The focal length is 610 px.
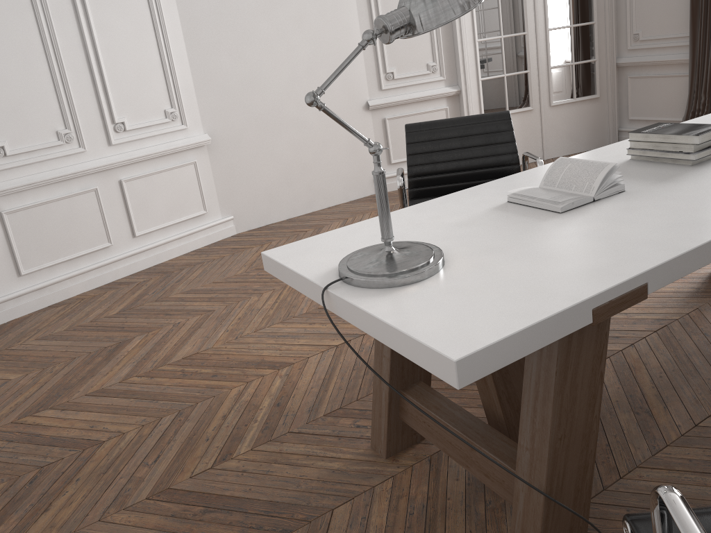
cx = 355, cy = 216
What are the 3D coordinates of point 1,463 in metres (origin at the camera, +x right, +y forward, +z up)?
(-1.32, 2.28, -0.92)

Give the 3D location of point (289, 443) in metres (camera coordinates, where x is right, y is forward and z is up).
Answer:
(-0.23, 2.16, -0.80)

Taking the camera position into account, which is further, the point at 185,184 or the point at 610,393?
the point at 185,184

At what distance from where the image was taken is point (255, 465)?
206 cm

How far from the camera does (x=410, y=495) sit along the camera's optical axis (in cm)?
182

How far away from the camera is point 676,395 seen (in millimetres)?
2101

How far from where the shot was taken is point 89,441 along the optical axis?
7.70 feet

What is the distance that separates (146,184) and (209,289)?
1.03 metres

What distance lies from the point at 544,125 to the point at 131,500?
4.78 metres

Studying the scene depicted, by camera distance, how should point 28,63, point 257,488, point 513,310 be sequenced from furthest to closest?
point 28,63 > point 257,488 > point 513,310

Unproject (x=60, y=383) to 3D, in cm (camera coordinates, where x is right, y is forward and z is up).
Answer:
(-136, 283, -77)

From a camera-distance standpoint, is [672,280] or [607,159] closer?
[672,280]

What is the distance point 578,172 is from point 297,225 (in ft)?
10.2

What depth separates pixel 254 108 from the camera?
15.6 ft

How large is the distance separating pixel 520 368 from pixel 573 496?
394mm

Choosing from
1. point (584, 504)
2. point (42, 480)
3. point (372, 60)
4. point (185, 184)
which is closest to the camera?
point (584, 504)

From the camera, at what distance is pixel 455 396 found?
2281 mm

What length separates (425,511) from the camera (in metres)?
1.76

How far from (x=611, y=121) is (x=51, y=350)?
5085mm

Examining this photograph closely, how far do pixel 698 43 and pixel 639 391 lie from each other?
395cm

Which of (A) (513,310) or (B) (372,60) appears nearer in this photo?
(A) (513,310)

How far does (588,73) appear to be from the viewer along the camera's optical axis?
5.69 meters

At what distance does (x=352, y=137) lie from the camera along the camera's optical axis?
17.2 feet
